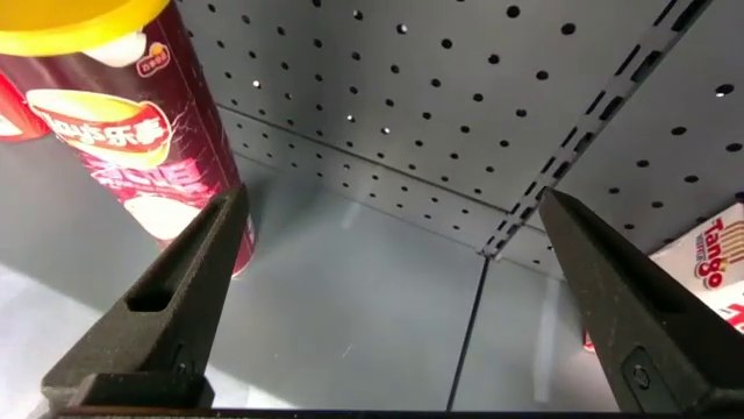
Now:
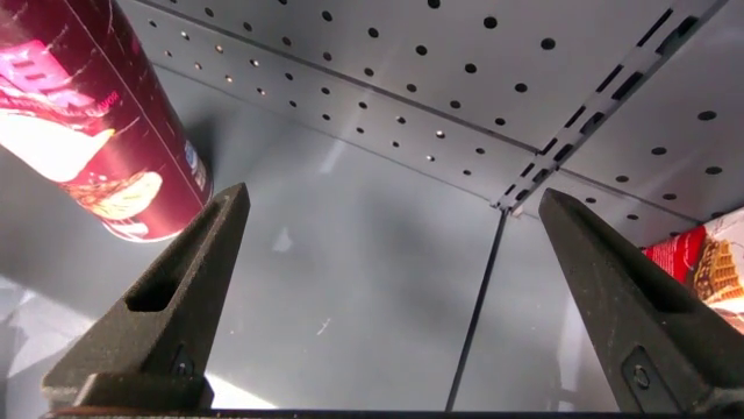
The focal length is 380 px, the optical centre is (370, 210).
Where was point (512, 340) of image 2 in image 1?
[496, 361]
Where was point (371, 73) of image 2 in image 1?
[382, 156]
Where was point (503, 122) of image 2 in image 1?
[480, 192]
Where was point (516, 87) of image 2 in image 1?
[487, 168]
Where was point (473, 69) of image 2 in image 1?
[456, 156]
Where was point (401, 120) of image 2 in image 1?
[404, 188]
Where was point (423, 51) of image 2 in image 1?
[420, 143]
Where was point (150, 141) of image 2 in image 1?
hidden
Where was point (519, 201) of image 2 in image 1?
[498, 249]
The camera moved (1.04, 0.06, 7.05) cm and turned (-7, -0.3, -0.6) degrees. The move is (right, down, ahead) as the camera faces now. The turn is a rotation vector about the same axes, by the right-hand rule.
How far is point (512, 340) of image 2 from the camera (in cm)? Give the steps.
Same point in image 1: (496, 361)
Lens distortion: small
Corrected for the turn = (496, 361) rotated by (7, 0.3, 0.6) degrees = (492, 311)
Parallax in y = 311 − 340 = -29 px
Pixels from centre = 311 − 210 = 101 px
Depth = (focal length × move down − pixels from centre × move ahead) ÷ parallax = (380 × 0.06 − 101 × 7.05) ÷ (-29) = (22.8 − 712.05) ÷ (-29) = -689.25 ÷ (-29) = 23.8 cm
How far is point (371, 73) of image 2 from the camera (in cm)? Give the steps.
Same point in image 1: (382, 156)
Lens distortion: small
Corrected for the turn = (382, 156) rotated by (7, 0.3, 0.6) degrees = (385, 108)
Parallax in y = 108 − 73 = 35 px
Pixels from centre = 108 − 210 = -102 px
Depth = (focal length × move down − pixels from centre × move ahead) ÷ parallax = (380 × 0.06 − (-102) × 7.05) ÷ 35 = (22.8 − (-719.1)) ÷ 35 = 741.9 ÷ 35 = 21.2 cm
